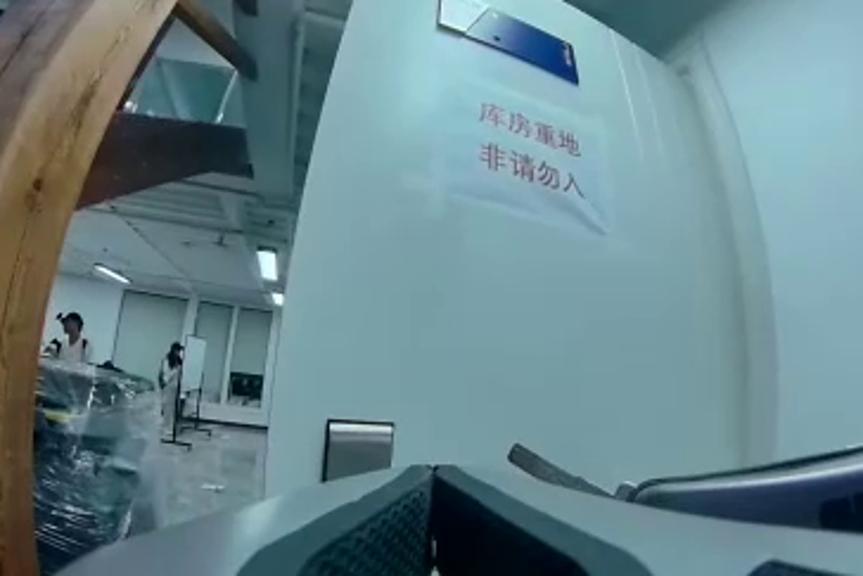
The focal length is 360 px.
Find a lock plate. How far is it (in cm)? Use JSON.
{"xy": [359, 449], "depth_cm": 34.4}
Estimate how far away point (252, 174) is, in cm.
204.6
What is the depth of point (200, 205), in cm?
272.2
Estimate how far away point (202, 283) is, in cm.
365.4
